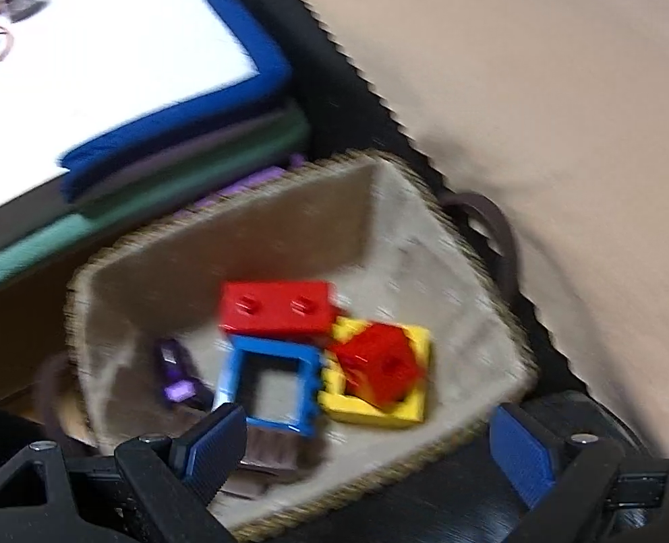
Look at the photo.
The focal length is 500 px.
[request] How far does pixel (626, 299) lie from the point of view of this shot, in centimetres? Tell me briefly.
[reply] 22.2 cm.
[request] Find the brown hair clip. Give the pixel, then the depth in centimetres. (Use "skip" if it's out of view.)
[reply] skip
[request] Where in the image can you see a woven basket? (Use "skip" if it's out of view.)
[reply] (469, 261)
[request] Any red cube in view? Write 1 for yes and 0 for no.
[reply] 1
